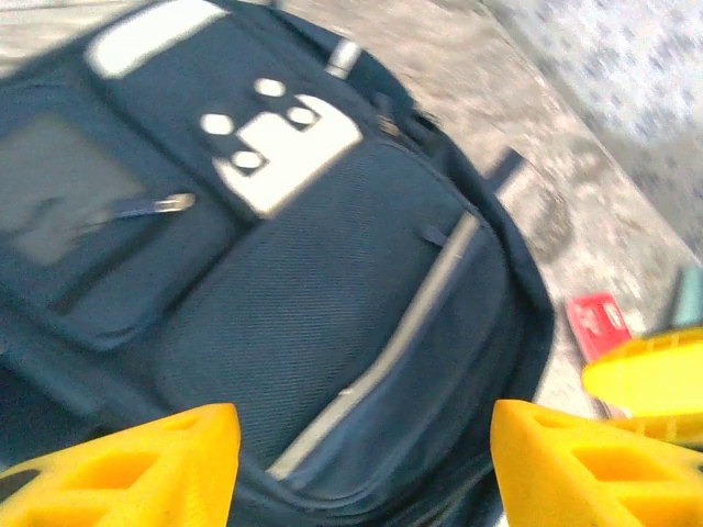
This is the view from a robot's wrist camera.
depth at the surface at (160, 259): 11 inches.
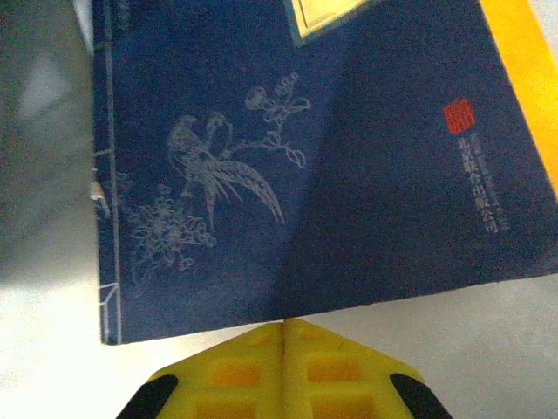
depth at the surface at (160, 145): 5 inches.
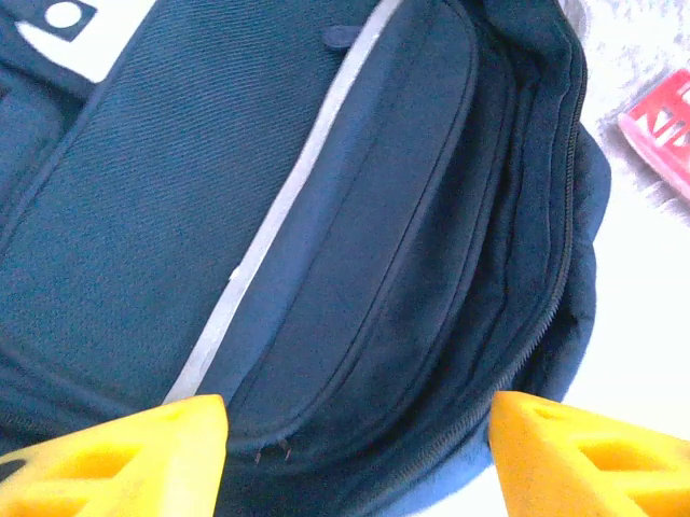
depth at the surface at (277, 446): 7 inches.
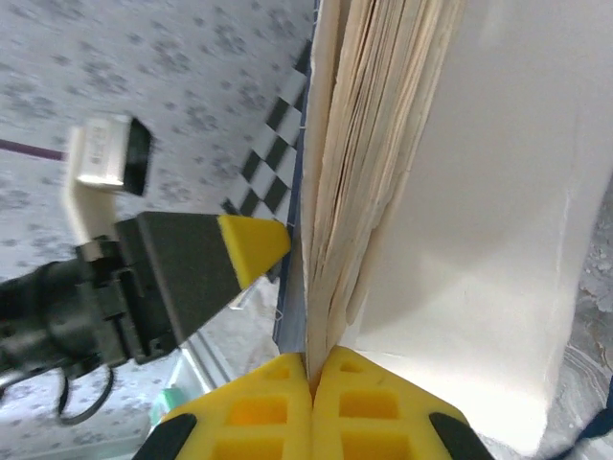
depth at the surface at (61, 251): 20 inches.
